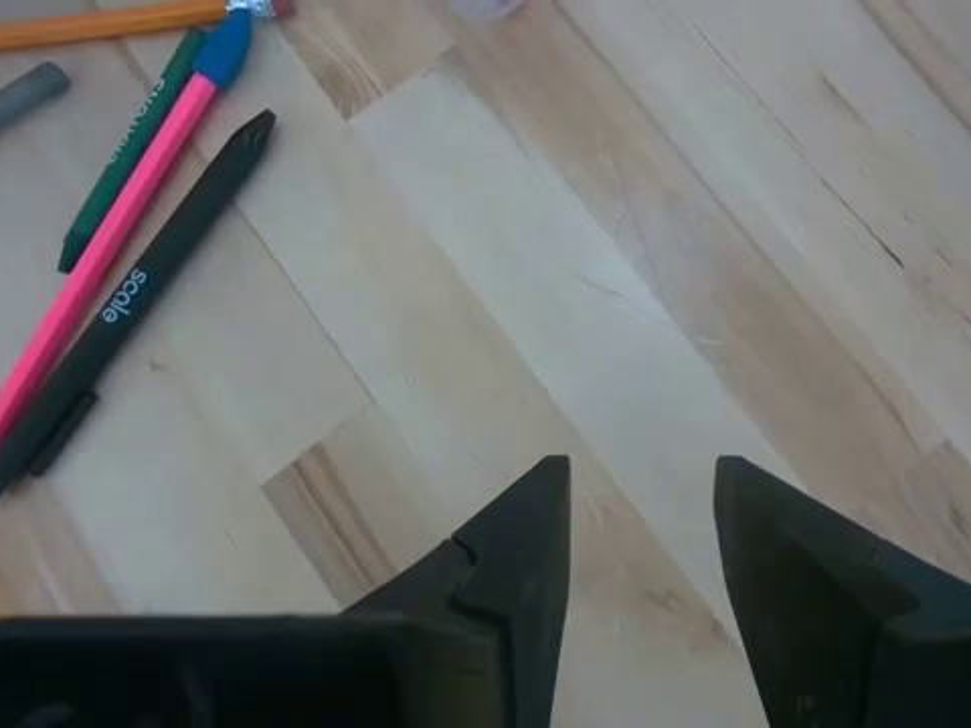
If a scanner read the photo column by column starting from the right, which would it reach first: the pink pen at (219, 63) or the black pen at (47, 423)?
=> The pink pen.
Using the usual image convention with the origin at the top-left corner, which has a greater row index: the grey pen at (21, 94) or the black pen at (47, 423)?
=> The black pen.
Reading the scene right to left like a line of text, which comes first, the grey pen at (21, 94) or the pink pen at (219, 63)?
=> The pink pen.
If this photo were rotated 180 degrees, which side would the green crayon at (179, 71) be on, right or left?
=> Right.
